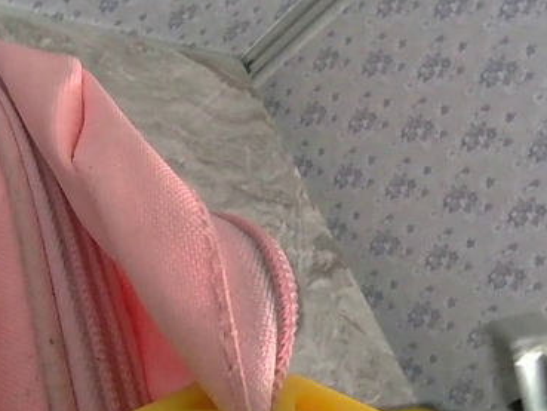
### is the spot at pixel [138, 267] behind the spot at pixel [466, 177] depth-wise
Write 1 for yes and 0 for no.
0

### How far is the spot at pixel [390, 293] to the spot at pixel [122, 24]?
~53.3 centimetres

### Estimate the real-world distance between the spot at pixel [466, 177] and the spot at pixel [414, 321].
~21.8 centimetres

